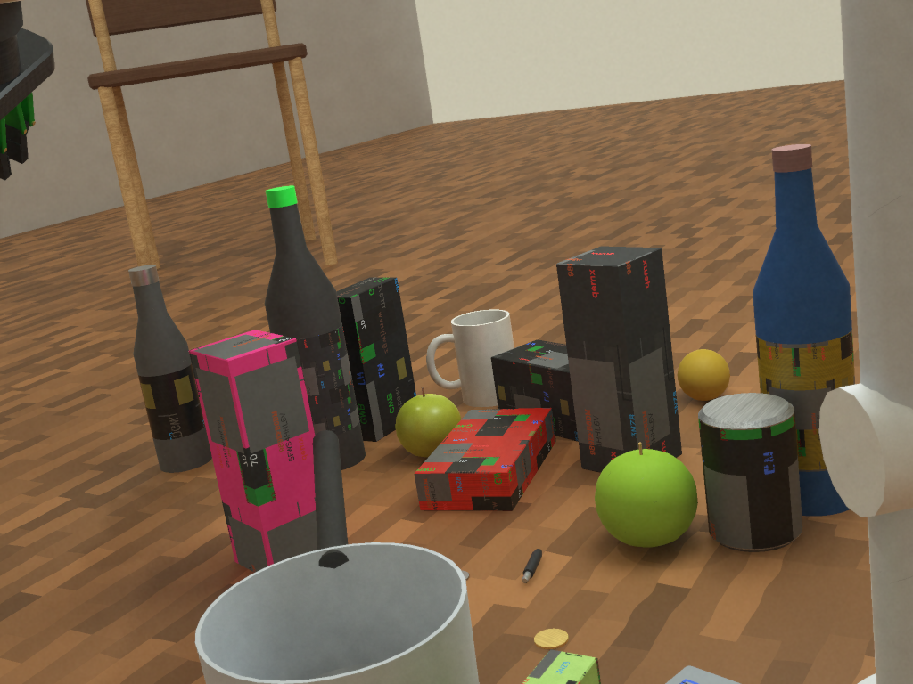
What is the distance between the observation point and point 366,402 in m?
1.23

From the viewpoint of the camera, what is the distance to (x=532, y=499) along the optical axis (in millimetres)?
1029

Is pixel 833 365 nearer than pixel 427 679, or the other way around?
pixel 427 679

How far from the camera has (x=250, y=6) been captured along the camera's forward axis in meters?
2.57

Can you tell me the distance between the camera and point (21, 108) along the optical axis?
1.13 metres

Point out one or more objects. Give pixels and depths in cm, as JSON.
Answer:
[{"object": "coin", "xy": [551, 639], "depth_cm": 78.6}, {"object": "bottle", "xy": [803, 321], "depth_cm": 86.8}]

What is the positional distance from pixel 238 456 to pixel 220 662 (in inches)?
9.48

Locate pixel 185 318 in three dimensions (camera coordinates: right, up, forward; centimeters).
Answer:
(-50.1, 4.4, 204.0)

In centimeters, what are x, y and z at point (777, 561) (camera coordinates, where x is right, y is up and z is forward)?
(24.8, -17.0, 85.0)

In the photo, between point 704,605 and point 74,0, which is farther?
point 74,0

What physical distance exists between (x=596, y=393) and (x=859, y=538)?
27.4 cm

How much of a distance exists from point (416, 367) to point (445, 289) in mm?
470

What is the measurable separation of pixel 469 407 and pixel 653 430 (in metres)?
0.32

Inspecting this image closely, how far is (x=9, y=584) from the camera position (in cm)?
101.6

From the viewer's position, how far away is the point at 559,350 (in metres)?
1.21

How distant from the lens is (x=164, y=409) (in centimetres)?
122.2

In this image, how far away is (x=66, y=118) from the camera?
3.96 meters

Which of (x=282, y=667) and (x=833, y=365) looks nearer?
(x=282, y=667)
